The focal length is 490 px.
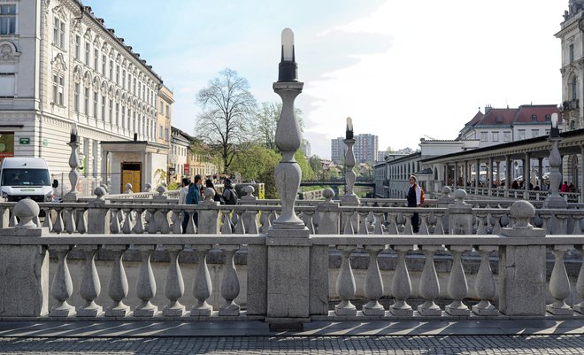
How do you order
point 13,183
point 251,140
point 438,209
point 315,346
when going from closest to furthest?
point 315,346, point 438,209, point 13,183, point 251,140

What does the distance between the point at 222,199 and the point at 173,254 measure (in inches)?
373

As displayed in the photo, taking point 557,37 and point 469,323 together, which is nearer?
point 469,323

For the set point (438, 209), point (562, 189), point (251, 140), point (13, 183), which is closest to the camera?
point (438, 209)

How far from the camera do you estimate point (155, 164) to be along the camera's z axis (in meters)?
27.7

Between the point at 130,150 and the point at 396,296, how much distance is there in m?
23.5

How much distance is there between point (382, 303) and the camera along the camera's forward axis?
13.2 meters

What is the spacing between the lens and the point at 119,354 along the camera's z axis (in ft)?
15.2

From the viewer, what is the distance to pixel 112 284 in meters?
5.55

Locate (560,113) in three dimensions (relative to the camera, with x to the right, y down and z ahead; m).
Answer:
(33.09, -7.85, 60.97)

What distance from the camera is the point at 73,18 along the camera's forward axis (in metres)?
39.4

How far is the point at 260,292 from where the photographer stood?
5.61m

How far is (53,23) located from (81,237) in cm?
3602

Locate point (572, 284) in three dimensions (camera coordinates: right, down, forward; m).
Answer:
(5.93, 2.27, 10.48)

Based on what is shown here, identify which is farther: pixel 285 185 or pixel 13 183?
pixel 13 183

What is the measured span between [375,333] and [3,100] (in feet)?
115

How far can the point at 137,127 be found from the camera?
60.6 m

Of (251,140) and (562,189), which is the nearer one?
(562,189)

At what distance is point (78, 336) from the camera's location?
5094 mm

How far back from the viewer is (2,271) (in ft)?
17.6

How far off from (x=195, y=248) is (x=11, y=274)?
2003 millimetres

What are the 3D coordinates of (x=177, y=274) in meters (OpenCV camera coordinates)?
(-1.30, 1.11, 5.63)

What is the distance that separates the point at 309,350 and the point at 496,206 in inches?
635
